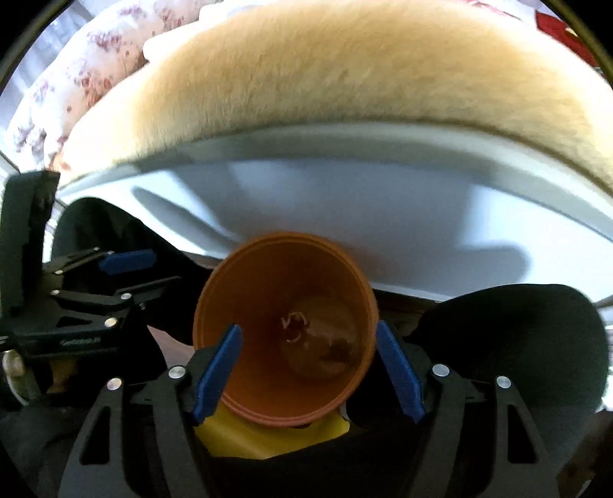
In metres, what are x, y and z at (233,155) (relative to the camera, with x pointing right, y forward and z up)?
(-0.049, 0.134, 0.071)

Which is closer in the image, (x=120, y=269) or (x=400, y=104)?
(x=400, y=104)

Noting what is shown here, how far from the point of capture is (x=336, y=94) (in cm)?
7.7

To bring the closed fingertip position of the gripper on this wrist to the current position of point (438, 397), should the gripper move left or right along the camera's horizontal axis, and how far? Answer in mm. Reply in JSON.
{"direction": "right", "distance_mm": 40}

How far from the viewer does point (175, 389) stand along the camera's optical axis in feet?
0.193

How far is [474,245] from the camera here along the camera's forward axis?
183 mm

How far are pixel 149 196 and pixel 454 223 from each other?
0.379m

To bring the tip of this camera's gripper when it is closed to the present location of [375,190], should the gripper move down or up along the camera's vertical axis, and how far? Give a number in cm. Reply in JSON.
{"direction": "up", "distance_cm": 9.0}

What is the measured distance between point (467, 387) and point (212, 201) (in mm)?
286

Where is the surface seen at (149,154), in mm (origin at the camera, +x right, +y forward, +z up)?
(-122, 134, 85)

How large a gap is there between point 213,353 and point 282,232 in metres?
0.225

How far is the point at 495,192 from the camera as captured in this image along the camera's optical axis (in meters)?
0.105

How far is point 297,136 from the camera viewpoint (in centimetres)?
10.7

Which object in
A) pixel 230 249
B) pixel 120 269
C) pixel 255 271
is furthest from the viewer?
pixel 230 249

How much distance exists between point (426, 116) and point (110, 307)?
179 mm

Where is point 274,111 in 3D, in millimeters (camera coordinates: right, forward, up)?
(-17, 92, 72)

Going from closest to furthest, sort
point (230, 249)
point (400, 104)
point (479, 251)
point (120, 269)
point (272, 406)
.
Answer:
1. point (400, 104)
2. point (120, 269)
3. point (479, 251)
4. point (272, 406)
5. point (230, 249)

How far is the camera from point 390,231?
0.702 feet

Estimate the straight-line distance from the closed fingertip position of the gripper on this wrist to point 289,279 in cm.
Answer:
25.6

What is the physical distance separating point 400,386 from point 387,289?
1.110ft

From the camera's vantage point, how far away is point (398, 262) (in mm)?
288

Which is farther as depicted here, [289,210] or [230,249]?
[230,249]

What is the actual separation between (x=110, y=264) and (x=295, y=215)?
0.625 feet

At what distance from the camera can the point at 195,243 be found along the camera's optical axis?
47.6 cm

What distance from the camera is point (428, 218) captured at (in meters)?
0.169

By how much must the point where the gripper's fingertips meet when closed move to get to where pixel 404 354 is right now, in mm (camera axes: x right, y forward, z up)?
(36, -47, 2)

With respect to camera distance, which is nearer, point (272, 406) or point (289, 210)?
point (289, 210)
